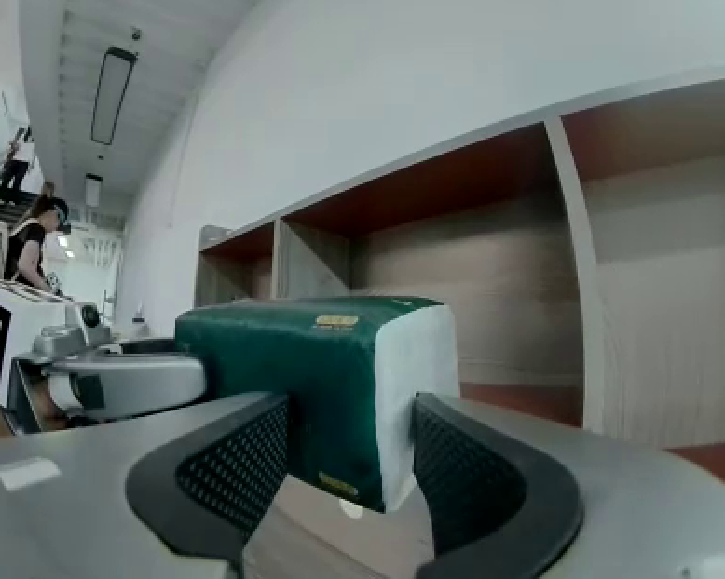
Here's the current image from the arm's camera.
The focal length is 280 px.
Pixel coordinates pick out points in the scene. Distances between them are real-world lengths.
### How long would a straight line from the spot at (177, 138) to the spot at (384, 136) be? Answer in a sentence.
The straight-line distance between the spot at (177, 138) and the spot at (384, 136) is 1893 mm.

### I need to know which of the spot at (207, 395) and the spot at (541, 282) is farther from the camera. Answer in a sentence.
Given the spot at (207, 395) and the spot at (541, 282), the farther one from the lens is the spot at (541, 282).

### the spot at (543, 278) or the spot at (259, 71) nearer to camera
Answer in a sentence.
Weighing the spot at (543, 278) against the spot at (259, 71) for camera distance, the nearer is the spot at (543, 278).

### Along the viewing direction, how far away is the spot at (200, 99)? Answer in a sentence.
Seen from the camera, the spot at (200, 99) lies at a depth of 1330 mm.

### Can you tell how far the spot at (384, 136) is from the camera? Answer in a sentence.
The estimated depth of the spot at (384, 136) from the camera is 400 mm.

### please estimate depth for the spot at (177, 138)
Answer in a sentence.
The estimated depth of the spot at (177, 138) from the camera is 1539 mm.

